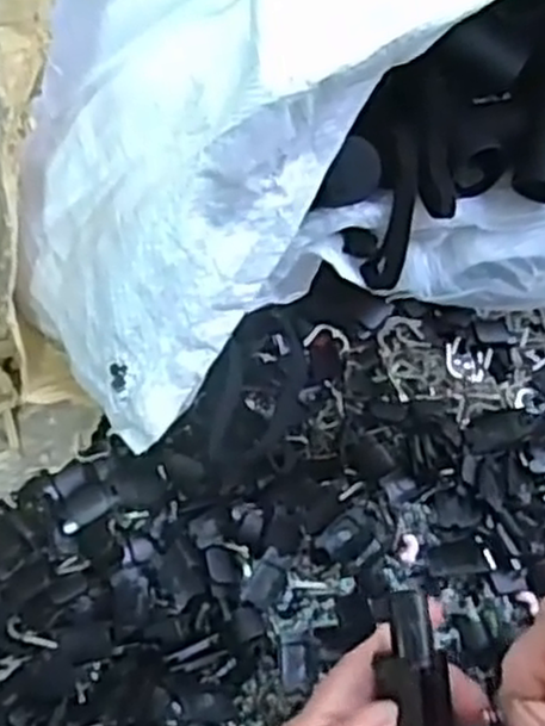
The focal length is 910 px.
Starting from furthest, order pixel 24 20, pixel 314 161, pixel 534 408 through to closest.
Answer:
pixel 534 408, pixel 314 161, pixel 24 20

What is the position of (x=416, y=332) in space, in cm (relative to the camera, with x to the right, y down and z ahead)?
(6.8, -1.5, 42.0)

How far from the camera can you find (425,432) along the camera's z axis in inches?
15.00

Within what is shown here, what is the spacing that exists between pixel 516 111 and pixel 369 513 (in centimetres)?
22.2

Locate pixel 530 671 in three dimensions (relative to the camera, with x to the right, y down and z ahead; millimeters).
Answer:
(78, 93, 275)

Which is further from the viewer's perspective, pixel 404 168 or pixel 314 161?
pixel 404 168

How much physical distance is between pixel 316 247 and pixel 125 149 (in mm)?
101

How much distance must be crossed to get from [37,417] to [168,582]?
0.10 meters

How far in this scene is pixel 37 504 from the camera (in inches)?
15.28

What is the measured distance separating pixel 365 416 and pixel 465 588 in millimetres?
81

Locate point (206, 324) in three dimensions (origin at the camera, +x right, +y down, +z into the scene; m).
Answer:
(-0.025, -0.015, 0.350)

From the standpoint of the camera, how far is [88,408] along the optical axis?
14.74 inches

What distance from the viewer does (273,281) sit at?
41.4 cm

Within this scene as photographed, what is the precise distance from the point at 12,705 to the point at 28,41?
0.774 feet

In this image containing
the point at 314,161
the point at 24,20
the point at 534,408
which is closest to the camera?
the point at 24,20

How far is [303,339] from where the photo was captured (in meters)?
0.42

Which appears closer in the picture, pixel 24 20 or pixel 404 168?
pixel 24 20

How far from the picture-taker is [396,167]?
410mm

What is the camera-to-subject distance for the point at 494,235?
0.43 metres

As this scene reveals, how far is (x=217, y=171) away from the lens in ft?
1.05

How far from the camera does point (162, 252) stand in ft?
1.08

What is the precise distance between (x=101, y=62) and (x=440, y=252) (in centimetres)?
17.6
